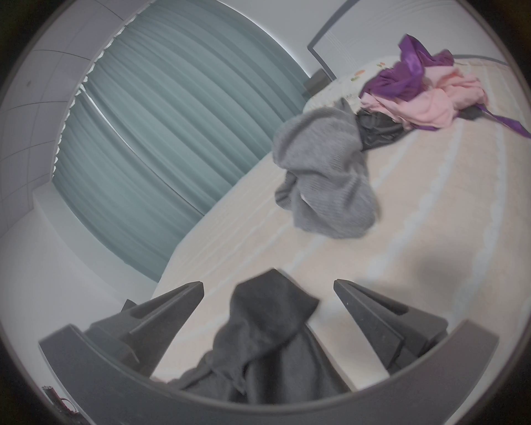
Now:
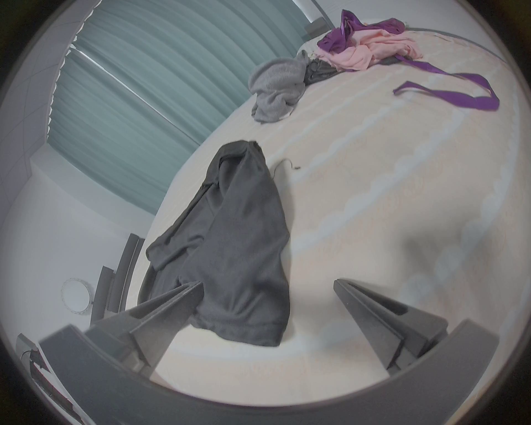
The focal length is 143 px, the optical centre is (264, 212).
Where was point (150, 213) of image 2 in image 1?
[151, 279]
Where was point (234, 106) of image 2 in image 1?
[240, 174]
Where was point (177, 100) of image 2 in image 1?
[181, 166]
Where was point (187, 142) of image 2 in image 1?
[189, 210]
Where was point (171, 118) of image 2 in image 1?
[174, 183]
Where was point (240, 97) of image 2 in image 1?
[247, 164]
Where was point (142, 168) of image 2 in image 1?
[142, 233]
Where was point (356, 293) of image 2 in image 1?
on the gripper
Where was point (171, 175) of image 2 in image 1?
[174, 243]
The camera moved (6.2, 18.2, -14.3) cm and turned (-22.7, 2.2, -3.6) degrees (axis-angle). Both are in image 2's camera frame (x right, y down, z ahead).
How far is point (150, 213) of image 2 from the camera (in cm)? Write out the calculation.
Same point in image 1: (151, 279)
Lens distortion: too large to triangulate
Depth ≈ 213.9 cm
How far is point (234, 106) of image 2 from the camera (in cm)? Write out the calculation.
Same point in image 1: (240, 174)
Lens distortion: too large to triangulate
Depth ≈ 122.1 cm
